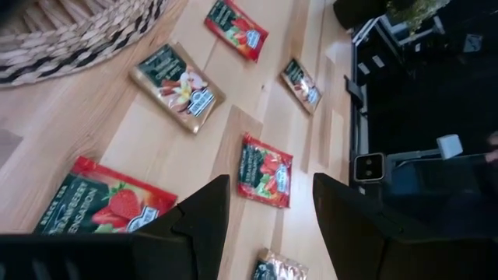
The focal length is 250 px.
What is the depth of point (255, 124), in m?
0.289
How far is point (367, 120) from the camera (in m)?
2.600
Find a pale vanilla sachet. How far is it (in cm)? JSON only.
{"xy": [178, 76], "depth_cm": 23.2}
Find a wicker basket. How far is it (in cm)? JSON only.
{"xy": [74, 35], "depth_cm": 18.3}
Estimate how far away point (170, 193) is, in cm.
20.3
